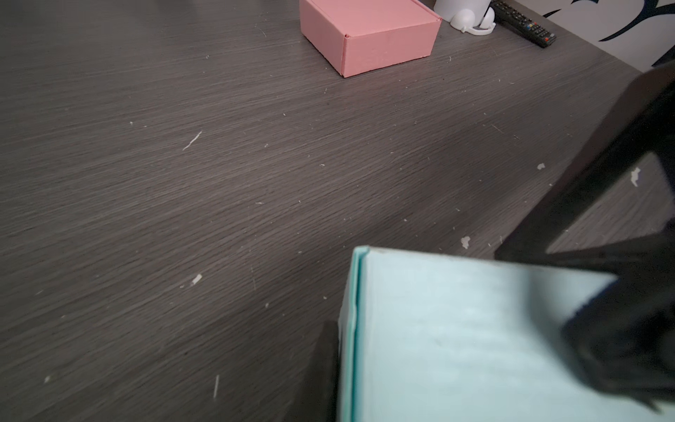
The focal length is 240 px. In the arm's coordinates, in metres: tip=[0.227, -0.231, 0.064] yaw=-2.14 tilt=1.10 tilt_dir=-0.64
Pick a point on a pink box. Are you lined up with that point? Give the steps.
Pink box: at (366, 36)
Spot straight below the gripper: (332, 350)
Offset right in the image ≈ 0.026 m
Offset up in the image ≈ 0.274 m
Image right, in the arm's axes = (cos(yaw), sin(yaw)) = (cos(-2.14), sin(-2.14)) = (-0.539, -0.842)
Image up, in the arm's axes = (-sin(yaw), cos(yaw)) = (0.842, -0.539)
Move = offset right · image right + offset up · image up = 0.026 · (-0.539, -0.842) + 0.274 · (0.842, -0.539) = (0.217, -0.170) m
Goal = tip + move = (0.227, -0.231) + (0.217, -0.170) = (0.444, -0.401) m
Distance to move = √(0.217² + (-0.170)²) = 0.276 m
Lined up (within 0.02 m)? 0.276 ≥ 0.02, so no
